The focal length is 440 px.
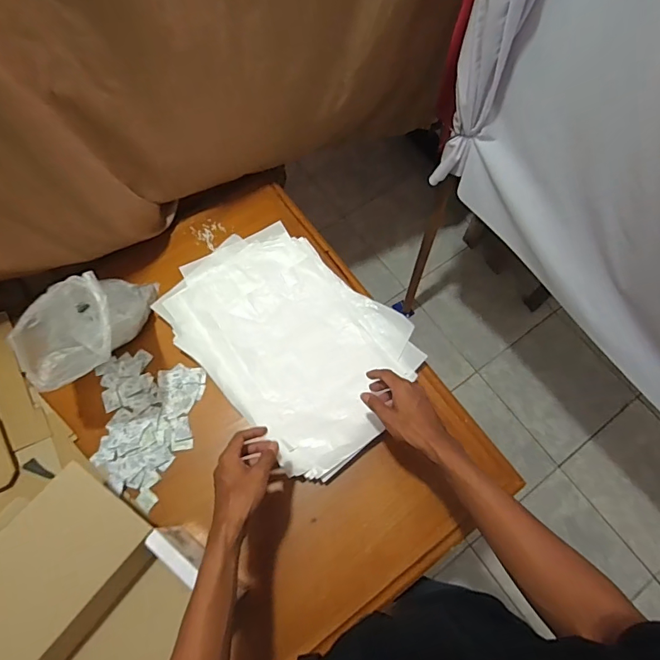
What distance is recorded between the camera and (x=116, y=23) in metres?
0.504

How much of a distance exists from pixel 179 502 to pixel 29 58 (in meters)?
0.629

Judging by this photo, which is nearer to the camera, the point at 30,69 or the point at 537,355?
the point at 30,69

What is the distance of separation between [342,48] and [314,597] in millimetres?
859

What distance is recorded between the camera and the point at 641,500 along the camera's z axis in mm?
1389

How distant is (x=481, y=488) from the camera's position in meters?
0.498

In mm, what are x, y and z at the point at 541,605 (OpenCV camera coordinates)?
(210, 274, 435)

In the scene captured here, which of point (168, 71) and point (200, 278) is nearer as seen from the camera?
point (168, 71)

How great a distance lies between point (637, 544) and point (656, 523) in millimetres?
94

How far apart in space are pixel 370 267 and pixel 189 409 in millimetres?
1133

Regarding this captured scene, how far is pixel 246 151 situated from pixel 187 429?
51.4 cm

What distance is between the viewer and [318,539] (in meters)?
0.681

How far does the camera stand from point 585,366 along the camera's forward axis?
5.013 feet

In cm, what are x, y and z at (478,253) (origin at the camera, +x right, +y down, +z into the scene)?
(57.7, -29.5, 169.9)

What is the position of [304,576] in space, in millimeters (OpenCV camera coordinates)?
(-38, 373, 663)

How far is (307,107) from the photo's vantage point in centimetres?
79.0

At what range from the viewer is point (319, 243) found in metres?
0.875

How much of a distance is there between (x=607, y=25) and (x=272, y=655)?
977 millimetres

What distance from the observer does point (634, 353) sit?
835mm

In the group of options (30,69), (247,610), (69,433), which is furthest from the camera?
(69,433)

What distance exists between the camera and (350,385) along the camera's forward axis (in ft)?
2.430

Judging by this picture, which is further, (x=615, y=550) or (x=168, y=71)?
(x=615, y=550)

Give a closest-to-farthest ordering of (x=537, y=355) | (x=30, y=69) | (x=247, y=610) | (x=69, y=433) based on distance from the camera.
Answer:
(x=30, y=69), (x=247, y=610), (x=69, y=433), (x=537, y=355)
